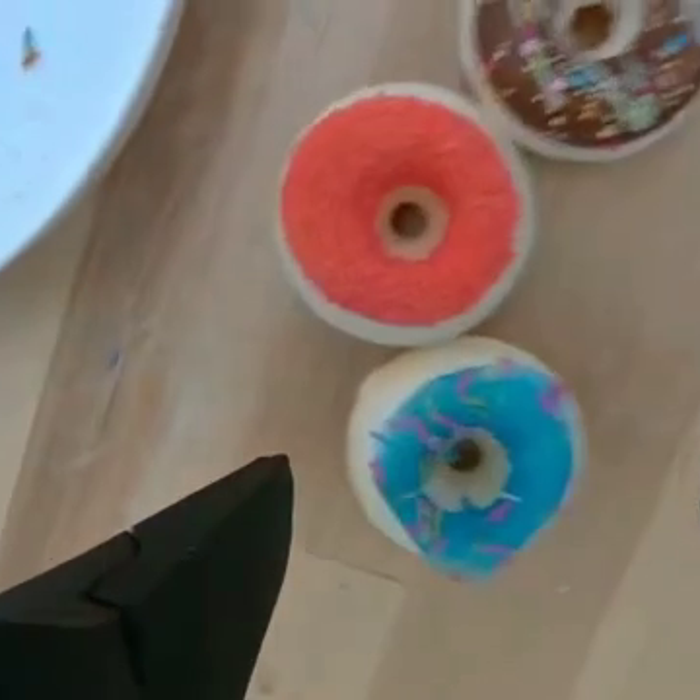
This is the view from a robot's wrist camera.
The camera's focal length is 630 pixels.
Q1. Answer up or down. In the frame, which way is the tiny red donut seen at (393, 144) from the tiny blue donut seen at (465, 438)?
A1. up

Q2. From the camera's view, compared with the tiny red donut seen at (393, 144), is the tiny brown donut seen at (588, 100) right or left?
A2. right

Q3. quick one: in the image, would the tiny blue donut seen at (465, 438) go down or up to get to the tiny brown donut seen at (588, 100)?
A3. up

